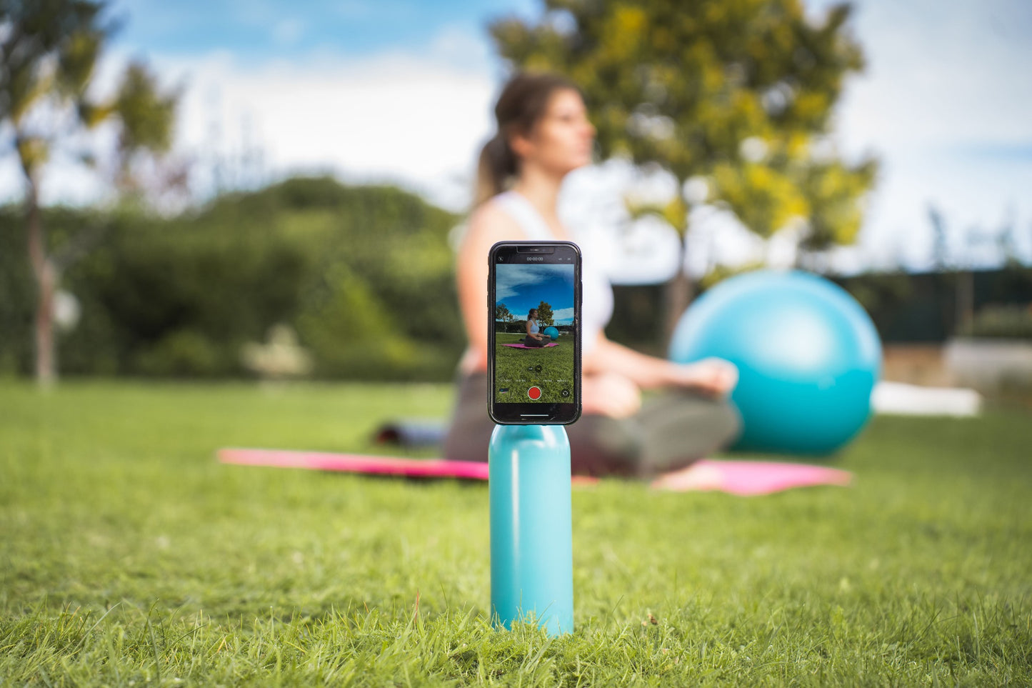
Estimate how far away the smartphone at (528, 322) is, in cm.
138.7
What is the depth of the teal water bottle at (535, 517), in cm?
140.9
